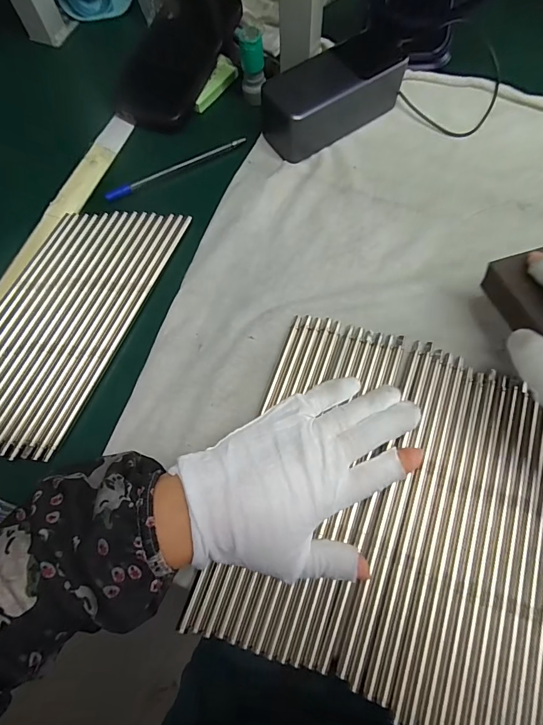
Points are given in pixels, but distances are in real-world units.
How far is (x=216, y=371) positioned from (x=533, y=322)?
21.1 centimetres

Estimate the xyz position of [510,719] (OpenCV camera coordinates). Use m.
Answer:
(0.136, 0.203, 0.222)

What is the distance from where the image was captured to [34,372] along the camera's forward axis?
303mm

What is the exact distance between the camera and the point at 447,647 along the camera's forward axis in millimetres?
233

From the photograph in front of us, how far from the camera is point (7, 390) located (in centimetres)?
29.8

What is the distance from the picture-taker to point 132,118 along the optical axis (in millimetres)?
389

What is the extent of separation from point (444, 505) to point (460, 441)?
4.6cm

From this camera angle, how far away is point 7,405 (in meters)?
0.29

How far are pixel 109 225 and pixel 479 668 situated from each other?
0.42m

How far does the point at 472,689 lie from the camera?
0.23 meters

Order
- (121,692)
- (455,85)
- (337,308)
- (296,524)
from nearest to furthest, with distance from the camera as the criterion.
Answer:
(296,524)
(337,308)
(455,85)
(121,692)

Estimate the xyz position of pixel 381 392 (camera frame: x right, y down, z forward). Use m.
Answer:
(0.078, 0.021, 0.276)

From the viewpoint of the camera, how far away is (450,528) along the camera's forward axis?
255 mm

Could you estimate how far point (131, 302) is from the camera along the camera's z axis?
321 mm

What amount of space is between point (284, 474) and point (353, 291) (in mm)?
162

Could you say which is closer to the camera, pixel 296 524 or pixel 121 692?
pixel 296 524

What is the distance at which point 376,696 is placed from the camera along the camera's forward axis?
226 mm

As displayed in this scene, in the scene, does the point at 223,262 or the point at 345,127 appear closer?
the point at 223,262

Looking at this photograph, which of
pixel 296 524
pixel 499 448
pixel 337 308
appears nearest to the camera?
pixel 296 524

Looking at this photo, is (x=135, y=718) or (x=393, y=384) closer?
(x=393, y=384)

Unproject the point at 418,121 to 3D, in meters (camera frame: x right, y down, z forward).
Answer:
(0.143, -0.235, 0.381)

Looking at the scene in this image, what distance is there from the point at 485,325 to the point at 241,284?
198 mm

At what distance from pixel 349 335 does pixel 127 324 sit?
0.18 metres
